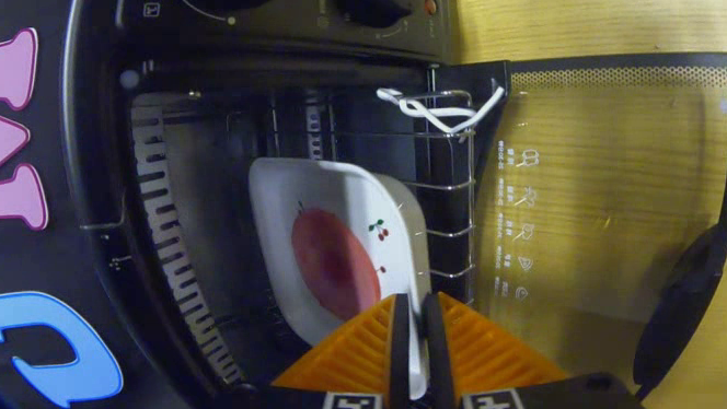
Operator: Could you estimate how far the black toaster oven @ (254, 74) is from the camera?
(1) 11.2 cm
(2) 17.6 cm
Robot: (1)
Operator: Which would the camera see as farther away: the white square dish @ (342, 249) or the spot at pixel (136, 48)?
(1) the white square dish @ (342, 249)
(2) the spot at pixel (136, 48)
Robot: (1)
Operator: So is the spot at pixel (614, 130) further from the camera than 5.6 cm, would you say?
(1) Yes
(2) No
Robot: (1)
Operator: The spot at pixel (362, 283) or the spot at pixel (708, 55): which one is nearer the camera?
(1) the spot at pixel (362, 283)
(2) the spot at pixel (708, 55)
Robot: (2)
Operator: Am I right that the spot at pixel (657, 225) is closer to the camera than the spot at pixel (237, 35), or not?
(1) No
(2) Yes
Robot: (1)
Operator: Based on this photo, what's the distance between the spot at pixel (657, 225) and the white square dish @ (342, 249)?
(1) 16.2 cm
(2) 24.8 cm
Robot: (1)
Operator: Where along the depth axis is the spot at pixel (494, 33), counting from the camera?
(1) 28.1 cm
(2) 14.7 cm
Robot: (2)
